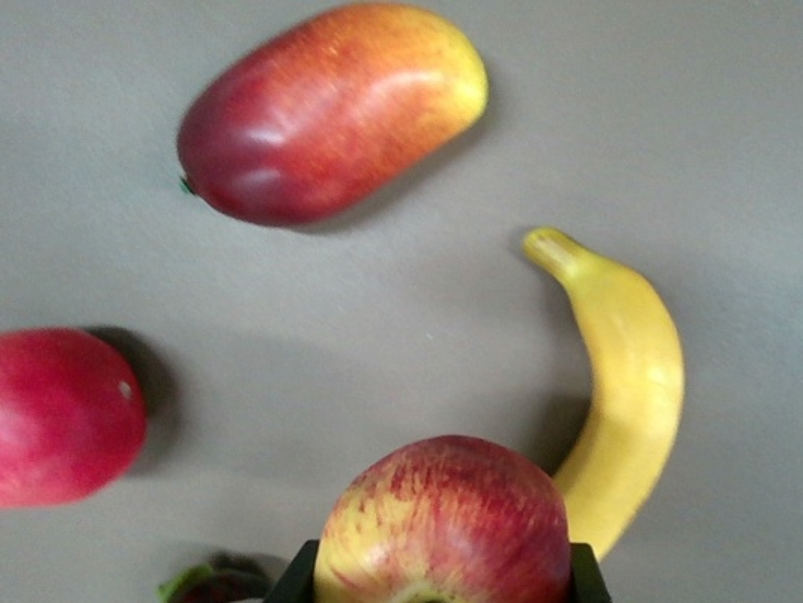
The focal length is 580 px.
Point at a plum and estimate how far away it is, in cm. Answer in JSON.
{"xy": [209, 588], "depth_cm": 26.1}
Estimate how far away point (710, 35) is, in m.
0.250
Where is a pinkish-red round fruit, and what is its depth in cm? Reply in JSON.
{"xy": [57, 414], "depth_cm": 21.7}
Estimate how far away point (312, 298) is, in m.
0.269
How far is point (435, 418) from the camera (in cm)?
28.1
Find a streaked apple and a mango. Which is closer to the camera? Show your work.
Streaked apple: at (441, 527), depth ≈ 12.8 cm
Mango: at (330, 113), depth ≈ 20.2 cm
Compare the depths: 12.8 < 20.2
Answer: streaked apple
